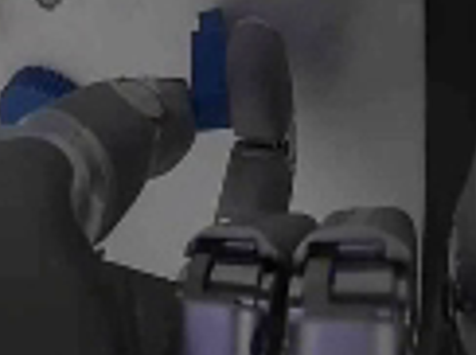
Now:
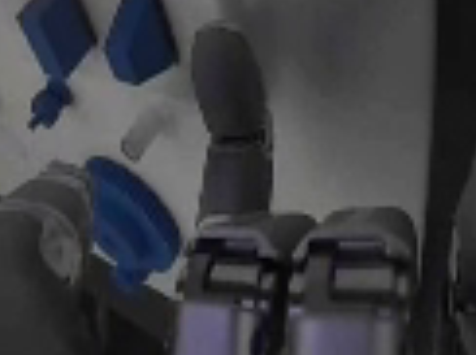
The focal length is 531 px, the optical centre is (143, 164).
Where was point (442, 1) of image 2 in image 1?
out of view
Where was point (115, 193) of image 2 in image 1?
[38, 98]
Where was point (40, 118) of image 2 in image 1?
out of view
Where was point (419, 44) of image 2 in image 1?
out of view
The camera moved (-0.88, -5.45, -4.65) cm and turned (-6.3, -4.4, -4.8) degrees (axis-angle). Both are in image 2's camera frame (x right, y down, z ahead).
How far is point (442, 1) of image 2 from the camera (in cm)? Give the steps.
Same point in image 1: out of view, so can't triangulate
Estimated depth ~ 10.3 cm
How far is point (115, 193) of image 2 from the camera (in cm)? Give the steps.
Same point in image 1: (38, 98)
Lens distortion: too large to triangulate
Estimated depth ~ 24.2 cm
